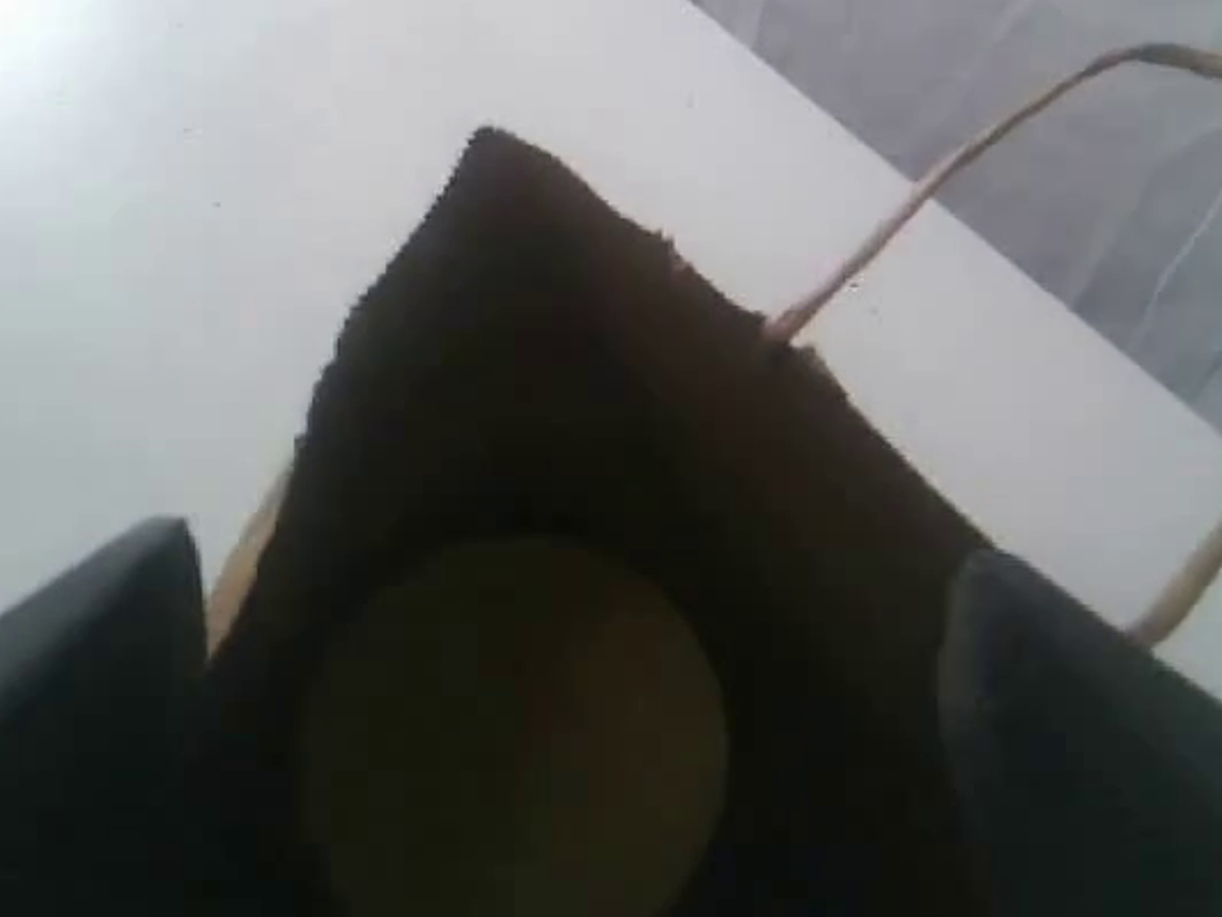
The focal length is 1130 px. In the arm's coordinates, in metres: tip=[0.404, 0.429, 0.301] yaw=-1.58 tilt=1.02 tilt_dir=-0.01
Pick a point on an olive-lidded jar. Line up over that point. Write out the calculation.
Olive-lidded jar: at (515, 734)
Going straight down, the gripper lands at: (565, 890)
Gap right in the image ≈ -0.011 m
Gap up in the image ≈ 0.029 m
Image right, in the arm's axes = (cos(yaw), sin(yaw)) = (cos(-1.58), sin(-1.58)) = (-0.009, -1.000)
Image up, in the arm's axes = (-sin(yaw), cos(yaw)) = (1.000, -0.009)
Move = gap right * image right + gap up * image up = -0.011 * (-0.009, -1.000) + 0.029 * (1.000, -0.009) = (0.029, 0.011) m
Goal = tip + move = (0.404, 0.429) + (0.029, 0.011) = (0.433, 0.440) m
Length of the move = sqrt(0.029^2 + 0.011^2) = 0.031 m
Lined up before moving (within 0.02 m)? 0.031 >= 0.02, so no
